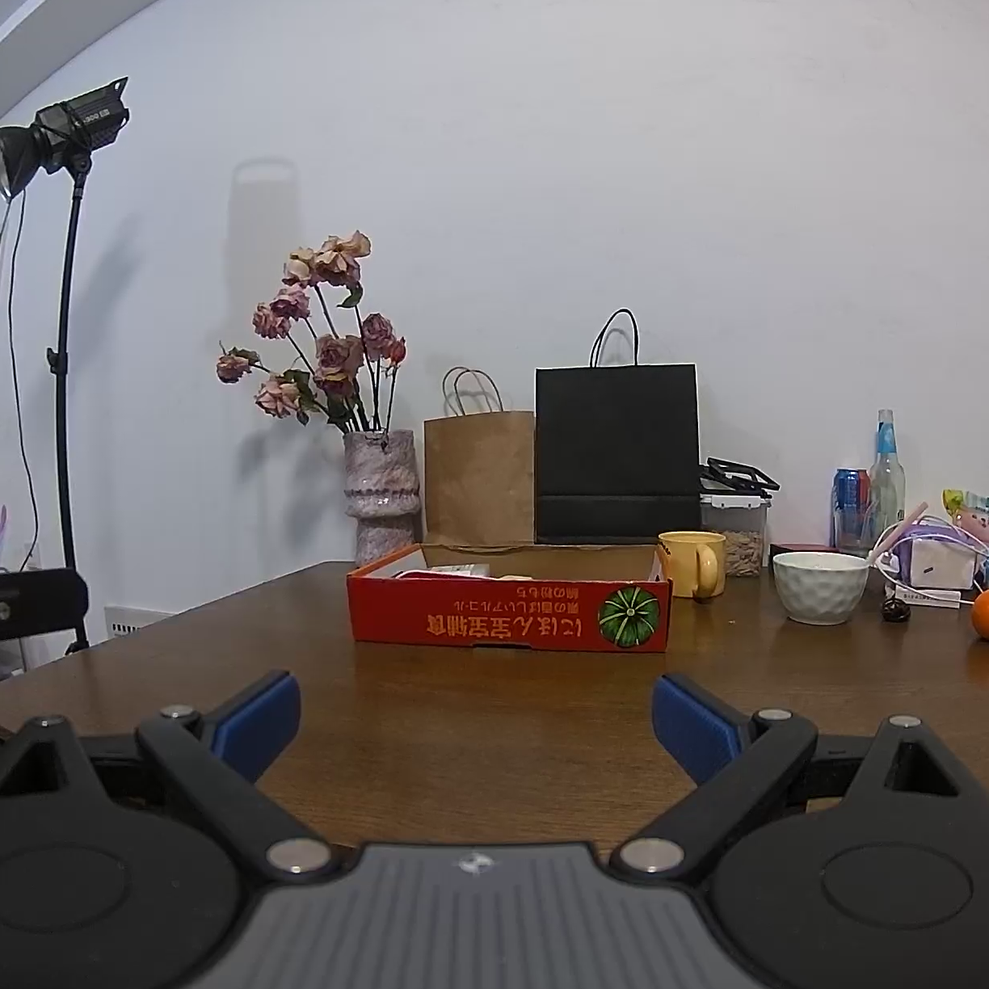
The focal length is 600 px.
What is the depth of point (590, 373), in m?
0.899
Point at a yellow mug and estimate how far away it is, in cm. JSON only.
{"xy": [689, 553], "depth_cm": 75.2}
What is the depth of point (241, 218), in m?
1.154
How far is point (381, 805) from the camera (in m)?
0.316
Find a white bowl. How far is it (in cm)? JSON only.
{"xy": [820, 587], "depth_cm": 57.6}
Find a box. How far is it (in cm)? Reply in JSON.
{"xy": [568, 597], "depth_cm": 56.5}
